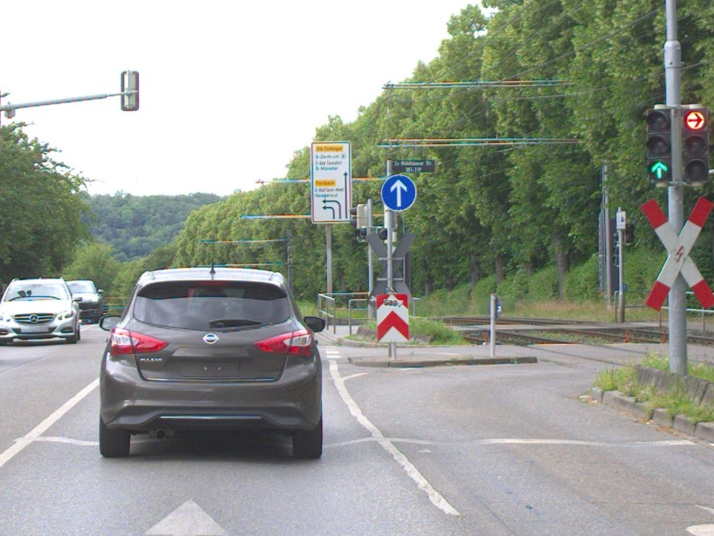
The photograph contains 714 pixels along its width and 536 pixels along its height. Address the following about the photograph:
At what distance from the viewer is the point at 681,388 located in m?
24.0

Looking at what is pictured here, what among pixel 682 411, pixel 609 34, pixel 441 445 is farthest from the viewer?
pixel 609 34

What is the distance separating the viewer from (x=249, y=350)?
16.5 m

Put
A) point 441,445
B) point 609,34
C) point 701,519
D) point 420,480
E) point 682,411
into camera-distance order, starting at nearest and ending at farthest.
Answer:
1. point 701,519
2. point 420,480
3. point 441,445
4. point 682,411
5. point 609,34

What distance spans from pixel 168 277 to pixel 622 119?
52.5 meters

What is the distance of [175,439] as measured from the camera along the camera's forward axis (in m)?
16.6

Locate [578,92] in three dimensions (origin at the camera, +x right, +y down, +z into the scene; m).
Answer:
(7.78, -6.10, 78.30)

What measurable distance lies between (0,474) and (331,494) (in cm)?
261

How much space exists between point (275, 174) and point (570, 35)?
574 inches

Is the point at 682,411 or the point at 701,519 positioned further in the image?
the point at 682,411

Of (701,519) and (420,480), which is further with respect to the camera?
(420,480)

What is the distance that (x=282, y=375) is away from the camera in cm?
1659

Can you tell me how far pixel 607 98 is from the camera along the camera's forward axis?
69.8 metres

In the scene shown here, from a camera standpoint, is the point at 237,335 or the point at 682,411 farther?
the point at 682,411

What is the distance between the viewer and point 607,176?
7762cm

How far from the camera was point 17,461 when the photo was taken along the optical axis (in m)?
17.2

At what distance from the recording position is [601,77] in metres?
76.8

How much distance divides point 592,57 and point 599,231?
6.47 m

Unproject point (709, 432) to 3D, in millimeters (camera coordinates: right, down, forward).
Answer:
(3254, 1514, 20589)

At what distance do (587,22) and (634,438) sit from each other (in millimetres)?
57846

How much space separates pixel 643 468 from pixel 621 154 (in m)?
52.6

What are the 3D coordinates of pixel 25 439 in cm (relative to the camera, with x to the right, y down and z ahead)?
(-295, 152, 1963)

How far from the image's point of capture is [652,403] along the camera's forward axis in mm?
23407
